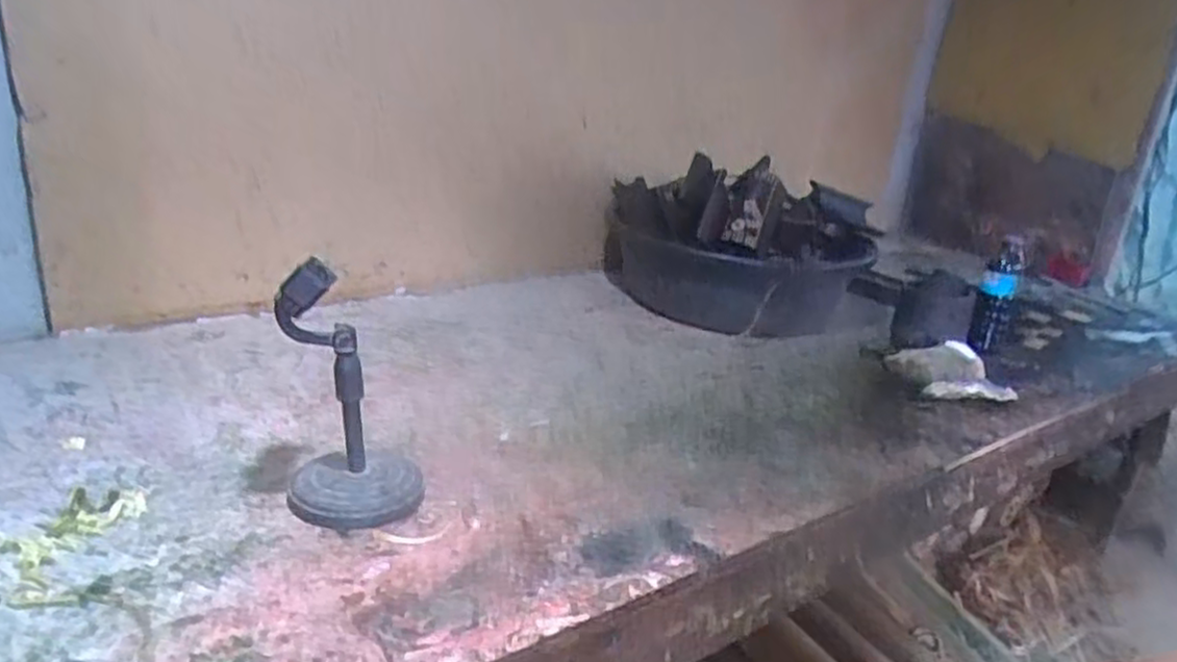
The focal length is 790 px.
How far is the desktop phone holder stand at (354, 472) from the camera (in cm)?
63.4
